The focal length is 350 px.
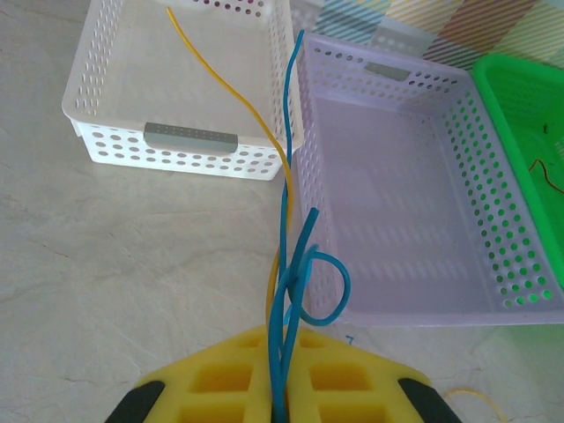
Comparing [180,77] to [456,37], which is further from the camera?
[456,37]

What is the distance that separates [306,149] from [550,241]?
0.886 ft

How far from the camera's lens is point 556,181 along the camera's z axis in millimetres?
549

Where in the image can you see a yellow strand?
[230,88]

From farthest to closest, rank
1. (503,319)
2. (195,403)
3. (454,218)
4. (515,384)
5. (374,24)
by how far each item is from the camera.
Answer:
(374,24) > (454,218) > (515,384) > (503,319) > (195,403)

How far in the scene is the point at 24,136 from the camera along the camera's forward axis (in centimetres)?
34.1

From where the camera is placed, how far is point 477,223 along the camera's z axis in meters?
0.44

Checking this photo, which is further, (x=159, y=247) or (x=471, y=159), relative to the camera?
(x=471, y=159)

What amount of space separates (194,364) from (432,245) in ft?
1.35

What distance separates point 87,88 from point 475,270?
47.4 cm

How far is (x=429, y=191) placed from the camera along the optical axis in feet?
1.52

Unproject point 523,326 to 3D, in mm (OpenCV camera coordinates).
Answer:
(298, 137, 413)

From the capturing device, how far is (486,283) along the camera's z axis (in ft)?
1.37

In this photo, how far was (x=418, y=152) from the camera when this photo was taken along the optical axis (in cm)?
49.1

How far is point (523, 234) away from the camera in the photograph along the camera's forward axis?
0.38 m

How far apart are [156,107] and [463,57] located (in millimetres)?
465

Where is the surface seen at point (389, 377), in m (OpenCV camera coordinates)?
(0.021, 0.030, 0.063)

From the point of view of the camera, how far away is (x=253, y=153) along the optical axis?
340mm
